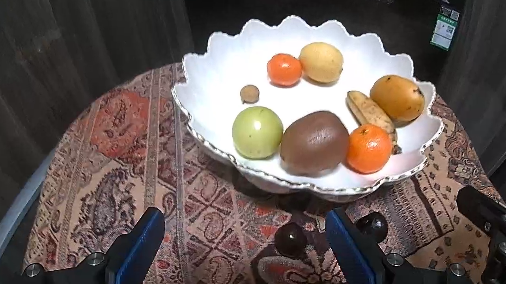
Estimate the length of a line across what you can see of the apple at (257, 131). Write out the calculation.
Real span ≈ 4.9 cm
Endpoints: (257, 106), (257, 159)
Span in pixels = 159 - 106 = 53 px
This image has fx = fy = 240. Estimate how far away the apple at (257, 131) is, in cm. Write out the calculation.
Depth = focal length × real span / span in pixels = 240 × 4.9 / 53 = 22.2 cm
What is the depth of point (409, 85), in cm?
20.4
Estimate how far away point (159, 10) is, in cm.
49.7
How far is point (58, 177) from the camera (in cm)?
24.6
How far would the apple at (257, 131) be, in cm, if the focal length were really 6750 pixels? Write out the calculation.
Depth = focal length × real span / span in pixels = 6750 × 4.9 / 53 = 624.1 cm
